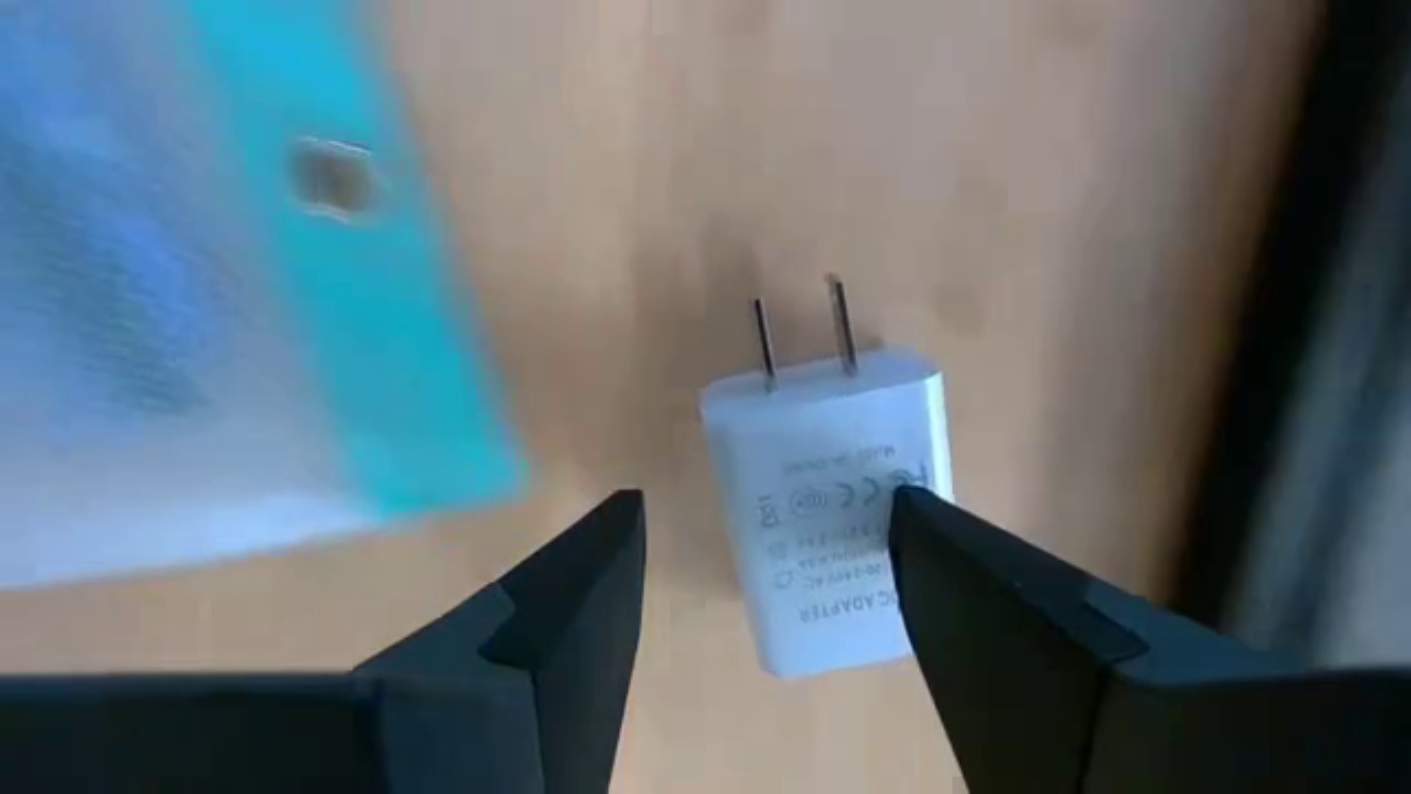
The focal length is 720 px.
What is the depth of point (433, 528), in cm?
13.5
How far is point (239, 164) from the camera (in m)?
0.12
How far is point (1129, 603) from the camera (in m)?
0.07
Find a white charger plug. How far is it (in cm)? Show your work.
Location: (834, 519)
Edge pixels: (723, 502), (948, 448)
Span in the image = √((948 - 723)² + (502 - 448)²) = 231 px
Actual span ≈ 3.4 cm
Distance from the camera = focal length · actual span / span in the image = 720 · 3.4 / 231 = 10.6 cm
